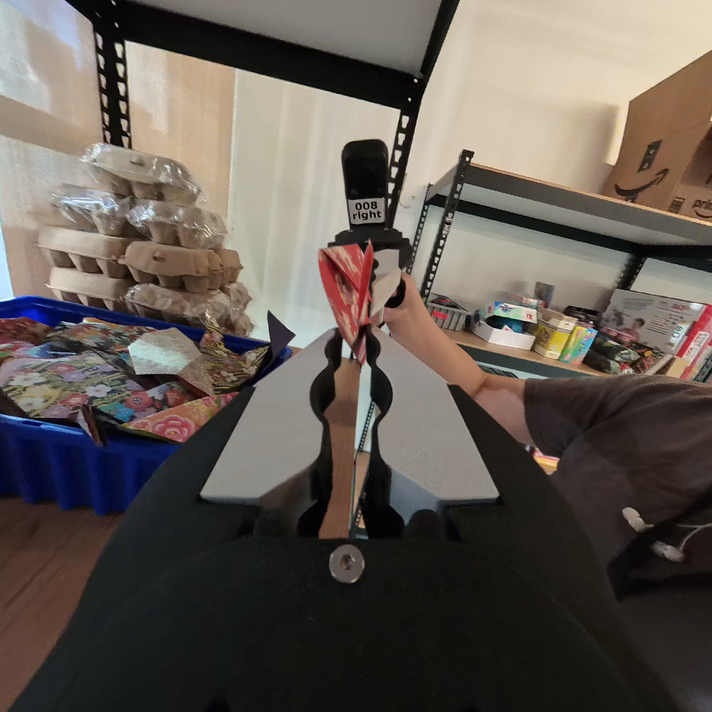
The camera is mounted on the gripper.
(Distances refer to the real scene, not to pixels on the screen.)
**Question:** I want to know how far pixel <182, 120> is from pixel <599, 500>.
**Answer:** 113.8 centimetres

**Question:** Pixel <450, 146>: more than 300 centimetres from the lens or not? Write 1 for yes and 0 for no.
**Answer:** 0

**Question:** Now determine: pixel <664, 631> or pixel <599, 500>, which is farther from the camera?
**Answer:** Pixel <599, 500>

**Question:** I need to know which is nearer the camera, pixel <182, 120> or pixel <503, 4>.
**Answer:** Pixel <182, 120>

**Question:** distance from pixel <450, 146> to pixel <664, 631>?
**Answer:** 177.6 centimetres

**Question:** depth from camera for pixel <27, 56>
**Answer:** 45.9 centimetres

